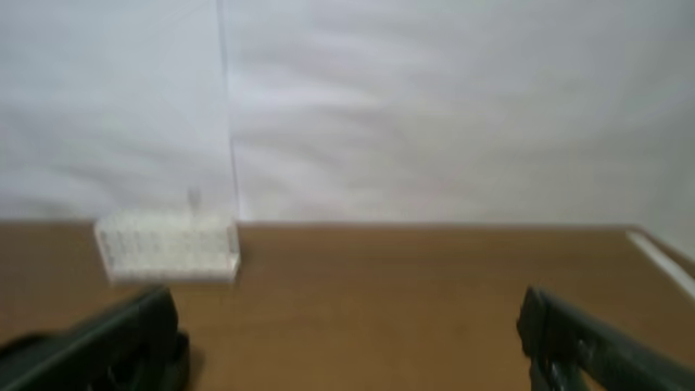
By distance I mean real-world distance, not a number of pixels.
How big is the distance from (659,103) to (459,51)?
34.8 cm

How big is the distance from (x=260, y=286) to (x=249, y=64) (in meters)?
0.351

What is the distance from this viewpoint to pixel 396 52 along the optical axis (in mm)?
563

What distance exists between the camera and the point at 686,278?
54.2 cm

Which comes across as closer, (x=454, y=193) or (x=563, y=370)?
(x=563, y=370)

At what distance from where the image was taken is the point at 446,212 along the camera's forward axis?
665 mm

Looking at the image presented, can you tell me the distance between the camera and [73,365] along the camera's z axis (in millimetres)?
65

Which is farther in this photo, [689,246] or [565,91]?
[689,246]

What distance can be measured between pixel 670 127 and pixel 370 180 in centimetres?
51.4

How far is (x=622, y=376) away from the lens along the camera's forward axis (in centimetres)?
6.3

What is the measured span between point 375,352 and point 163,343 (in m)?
0.342

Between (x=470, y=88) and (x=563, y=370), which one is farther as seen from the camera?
(x=470, y=88)

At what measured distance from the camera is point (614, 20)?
1.771ft

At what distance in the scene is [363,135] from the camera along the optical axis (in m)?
0.613

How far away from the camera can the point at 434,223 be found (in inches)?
26.66

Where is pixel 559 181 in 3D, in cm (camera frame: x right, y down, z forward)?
(38.7, -3.1, 64.0)

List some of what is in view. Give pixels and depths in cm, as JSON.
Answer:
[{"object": "rack", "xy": [168, 244], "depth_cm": 48.6}]

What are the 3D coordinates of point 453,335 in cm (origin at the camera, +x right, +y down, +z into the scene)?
(12.8, 16.2, 42.3)
